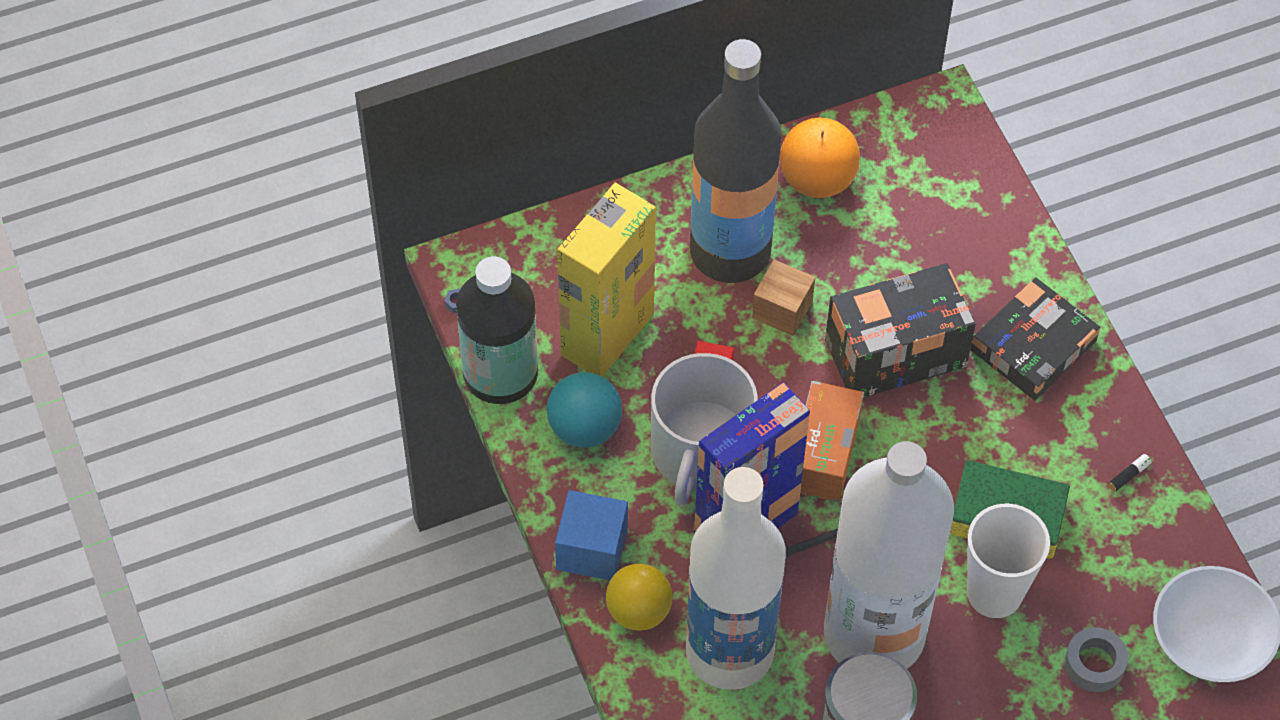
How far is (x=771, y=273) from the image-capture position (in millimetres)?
2533

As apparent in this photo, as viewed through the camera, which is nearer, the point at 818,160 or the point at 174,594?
the point at 818,160

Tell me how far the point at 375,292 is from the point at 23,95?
1.766 feet

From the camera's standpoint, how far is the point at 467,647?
3.12 m

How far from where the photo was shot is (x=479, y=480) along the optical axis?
123.87 inches

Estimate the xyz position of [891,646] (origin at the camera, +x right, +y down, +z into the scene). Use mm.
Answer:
(209, 238, 2323)

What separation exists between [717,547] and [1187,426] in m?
1.23

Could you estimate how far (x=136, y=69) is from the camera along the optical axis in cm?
352.1

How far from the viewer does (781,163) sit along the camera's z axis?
8.526 feet

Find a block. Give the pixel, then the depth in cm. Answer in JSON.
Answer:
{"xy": [591, 535], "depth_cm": 238.5}

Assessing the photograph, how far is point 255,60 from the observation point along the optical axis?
3.53m

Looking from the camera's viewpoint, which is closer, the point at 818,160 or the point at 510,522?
the point at 818,160

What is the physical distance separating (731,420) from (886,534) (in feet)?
0.62

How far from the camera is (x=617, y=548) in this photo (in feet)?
7.83

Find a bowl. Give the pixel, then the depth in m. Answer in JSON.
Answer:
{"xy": [1217, 624], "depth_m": 2.400}

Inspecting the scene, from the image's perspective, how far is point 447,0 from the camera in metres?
3.58

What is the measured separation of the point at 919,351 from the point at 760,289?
0.516 ft

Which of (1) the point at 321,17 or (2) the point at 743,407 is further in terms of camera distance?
(1) the point at 321,17

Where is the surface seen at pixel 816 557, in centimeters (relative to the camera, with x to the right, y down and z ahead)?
(15.4, 17.2, 243.5)
